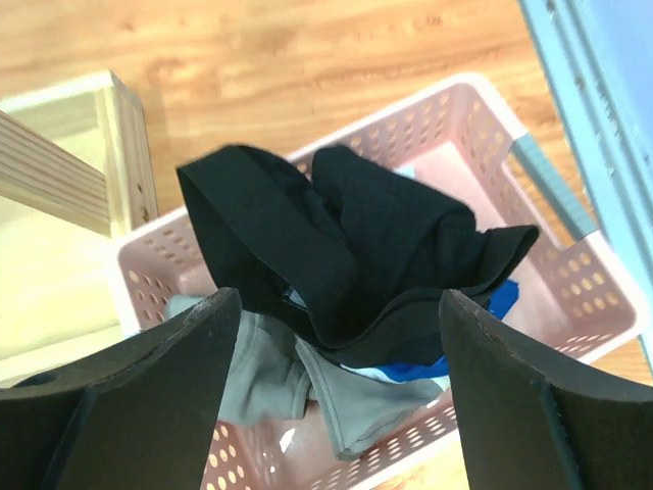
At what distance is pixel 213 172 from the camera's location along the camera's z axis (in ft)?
0.92

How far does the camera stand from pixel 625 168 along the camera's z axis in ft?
1.24

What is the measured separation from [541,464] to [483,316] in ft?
0.16

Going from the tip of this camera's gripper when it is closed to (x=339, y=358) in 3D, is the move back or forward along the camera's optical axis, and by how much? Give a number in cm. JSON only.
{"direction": "forward", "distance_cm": 10.1}

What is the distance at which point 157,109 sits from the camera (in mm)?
435

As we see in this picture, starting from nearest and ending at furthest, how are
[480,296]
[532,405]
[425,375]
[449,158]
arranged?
1. [532,405]
2. [480,296]
3. [425,375]
4. [449,158]

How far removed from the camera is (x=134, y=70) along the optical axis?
45.2 cm

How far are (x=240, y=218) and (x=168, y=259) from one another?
10.9 cm

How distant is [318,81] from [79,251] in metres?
0.27

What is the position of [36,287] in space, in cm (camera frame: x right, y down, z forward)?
(-24.6, 3.6, 38.9)

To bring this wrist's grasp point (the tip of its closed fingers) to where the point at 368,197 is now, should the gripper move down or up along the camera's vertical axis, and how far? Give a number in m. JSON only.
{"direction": "up", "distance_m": 0.047}

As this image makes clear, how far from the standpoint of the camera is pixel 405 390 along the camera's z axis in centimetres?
30.7

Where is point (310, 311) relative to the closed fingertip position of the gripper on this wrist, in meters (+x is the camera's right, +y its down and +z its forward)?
(-0.012, 0.016, 0.080)

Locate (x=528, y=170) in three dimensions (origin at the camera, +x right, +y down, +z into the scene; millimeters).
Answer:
(139, -51, 290)

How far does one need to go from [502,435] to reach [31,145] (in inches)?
11.61

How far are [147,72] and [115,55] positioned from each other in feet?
0.14

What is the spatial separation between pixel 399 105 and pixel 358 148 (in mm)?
43

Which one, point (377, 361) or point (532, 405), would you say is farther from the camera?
point (377, 361)

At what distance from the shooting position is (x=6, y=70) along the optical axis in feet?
1.54

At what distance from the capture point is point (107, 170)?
14.07 inches

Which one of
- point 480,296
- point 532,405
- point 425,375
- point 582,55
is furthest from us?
point 582,55

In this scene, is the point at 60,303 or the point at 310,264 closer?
the point at 310,264

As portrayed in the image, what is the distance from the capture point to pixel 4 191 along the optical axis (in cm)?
25.3

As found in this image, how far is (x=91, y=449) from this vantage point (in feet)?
0.23

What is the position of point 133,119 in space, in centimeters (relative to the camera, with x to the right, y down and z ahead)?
(-16.8, -11.0, 39.5)

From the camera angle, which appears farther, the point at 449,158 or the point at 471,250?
the point at 449,158

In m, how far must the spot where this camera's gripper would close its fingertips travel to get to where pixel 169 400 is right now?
0.07
